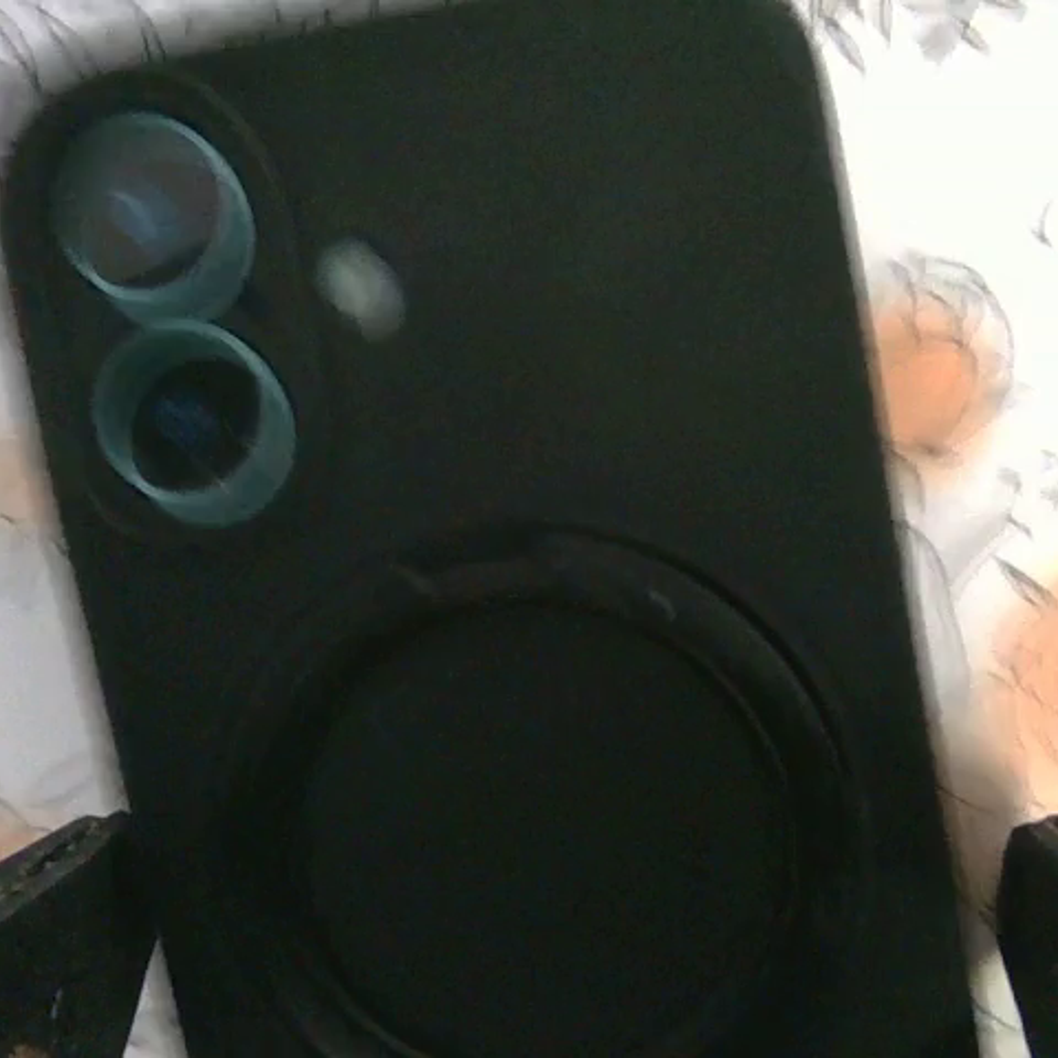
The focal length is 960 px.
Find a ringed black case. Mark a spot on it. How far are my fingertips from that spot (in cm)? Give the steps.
Where the fingertips would meet: pixel (577, 871), depth ≈ 9.5 cm
Ringed black case: pixel (499, 633), depth ≈ 8.8 cm
Forward = object depth − fingertip depth = 8.8 − 9.5 = -0.7 cm
Right of the fingertips ≈ -0.7 cm
Down from the fingertips ≈ -2.5 cm
Straight-line distance = √(forward² + right² + down²) = √((-0.7)² + (-0.7)² + (-2.5)²) = 2.7 cm
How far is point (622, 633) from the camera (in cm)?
8.9
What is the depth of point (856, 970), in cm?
9.3
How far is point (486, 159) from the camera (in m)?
0.089
